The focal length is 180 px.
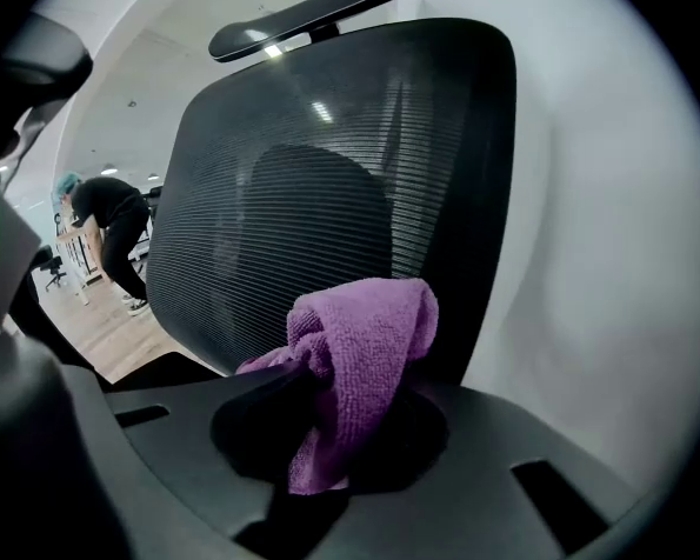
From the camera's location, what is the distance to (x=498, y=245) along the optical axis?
0.307 ft

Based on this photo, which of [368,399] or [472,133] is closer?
[368,399]

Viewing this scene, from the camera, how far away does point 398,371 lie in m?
0.07

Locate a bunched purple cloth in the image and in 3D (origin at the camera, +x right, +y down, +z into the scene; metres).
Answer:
(364, 350), at (0.006, 0.029, 0.070)

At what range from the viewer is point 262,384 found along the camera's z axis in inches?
2.38

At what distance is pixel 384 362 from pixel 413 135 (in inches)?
5.55

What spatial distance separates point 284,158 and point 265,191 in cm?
3.4

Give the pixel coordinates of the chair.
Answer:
(315, 179)

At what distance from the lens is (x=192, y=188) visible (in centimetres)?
16.2

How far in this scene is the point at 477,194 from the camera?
0.307 feet

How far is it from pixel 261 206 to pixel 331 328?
0.13 m

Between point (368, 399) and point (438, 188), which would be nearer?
point (368, 399)

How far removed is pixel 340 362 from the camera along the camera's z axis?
0.221ft

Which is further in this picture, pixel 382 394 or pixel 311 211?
pixel 311 211

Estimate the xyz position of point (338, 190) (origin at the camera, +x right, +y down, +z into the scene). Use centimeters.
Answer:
(-0.8, -6.6, 12.1)

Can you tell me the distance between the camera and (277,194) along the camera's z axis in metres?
0.13

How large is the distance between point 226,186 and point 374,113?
0.16 m

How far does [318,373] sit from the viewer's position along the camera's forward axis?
0.08 meters

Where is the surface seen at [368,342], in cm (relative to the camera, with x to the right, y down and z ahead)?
(0.8, 2.6, 7.1)
